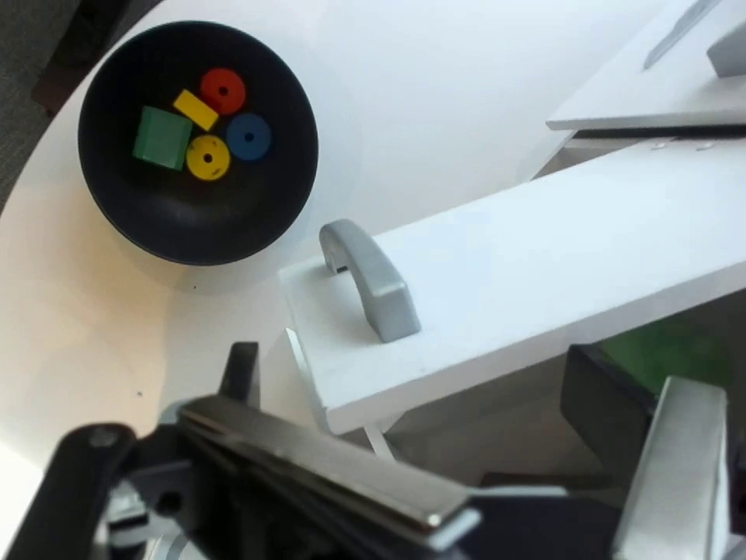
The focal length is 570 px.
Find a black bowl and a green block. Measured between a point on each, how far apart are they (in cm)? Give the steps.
Black bowl: pixel (202, 222), depth ≈ 46.3 cm
Green block: pixel (165, 127), depth ≈ 43.3 cm
Gap in the image plane ≈ 7.3 cm
Depth gap = 46.3 − 43.3 = 3.0 cm
Distance = √(gap in the image plane² + depth gap²) = √(7.3² + 3.0²) = 7.9 cm
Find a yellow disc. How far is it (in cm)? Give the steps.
Position in the image: (209, 158)
Edges: (202, 135), (213, 180)
Size in the image = √((213 − 202)² + (180 − 135)²) = 46 px
Actual size ≈ 3.6 cm
Distance = focal length × actual size ÷ size in the image = 570 × 3.6 ÷ 46 = 44.6 cm
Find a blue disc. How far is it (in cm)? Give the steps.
Position in the image: (247, 133)
Edges: (248, 113), (248, 160)
Size in the image = 160 − 113 = 47 px
Actual size ≈ 3.6 cm
Distance = focal length × actual size ÷ size in the image = 570 × 3.6 ÷ 47 = 43.7 cm
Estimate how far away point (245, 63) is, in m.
0.421
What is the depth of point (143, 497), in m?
0.110
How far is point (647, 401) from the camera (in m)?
0.125
